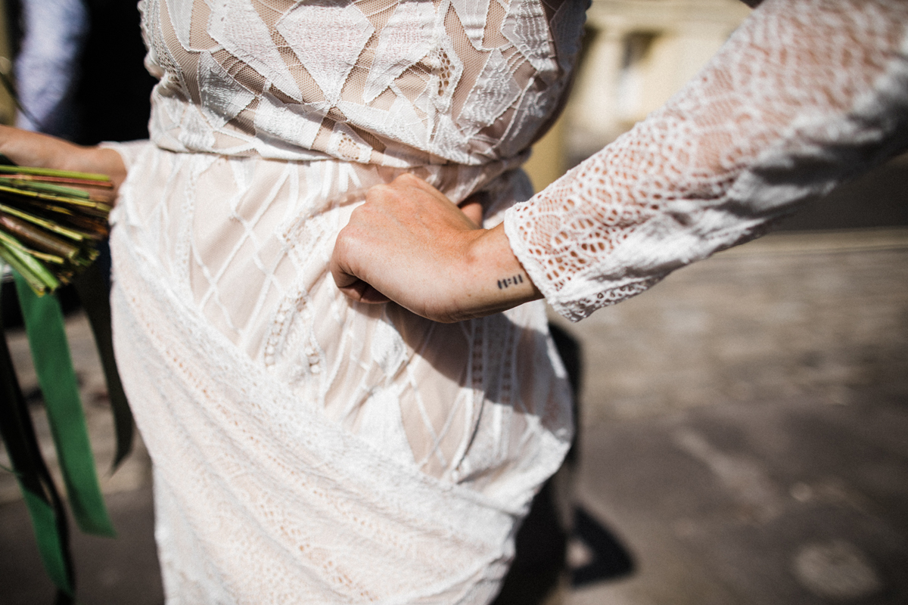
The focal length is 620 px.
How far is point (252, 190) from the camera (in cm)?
33.2
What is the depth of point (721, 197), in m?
0.237
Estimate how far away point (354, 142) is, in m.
0.322
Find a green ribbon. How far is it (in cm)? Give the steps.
Location: (63, 407)
Endpoints: (17, 273), (98, 535)
Span in the image = √((98 - 17)² + (535 - 273)²) = 274 px
Actual span ≈ 21.0 cm
Depth = focal length · actual span / span in the image = 620 · 21.0 / 274 = 47.5 cm
